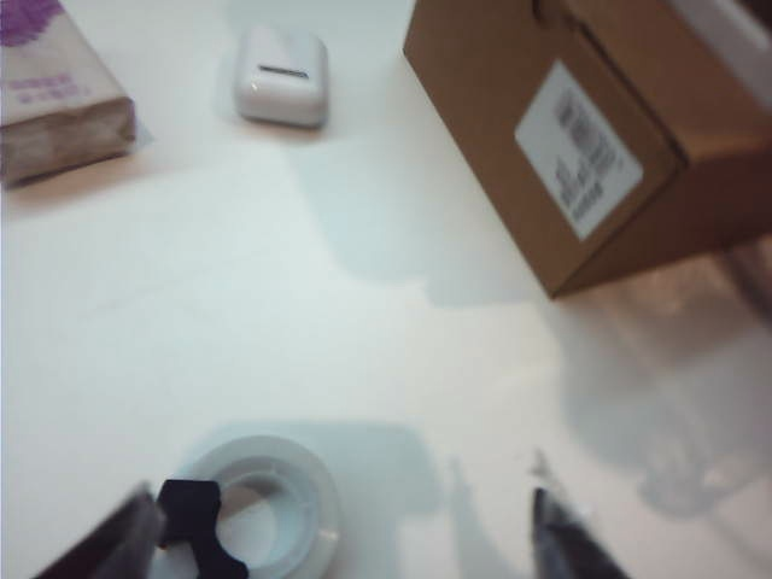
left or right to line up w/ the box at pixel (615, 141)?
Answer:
right
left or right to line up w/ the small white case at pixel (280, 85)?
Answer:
left
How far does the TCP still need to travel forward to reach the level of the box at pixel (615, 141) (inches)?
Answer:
about 4.9 inches
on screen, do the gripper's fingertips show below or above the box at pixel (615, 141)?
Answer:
below
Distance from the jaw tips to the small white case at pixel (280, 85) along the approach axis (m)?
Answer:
about 0.184 metres
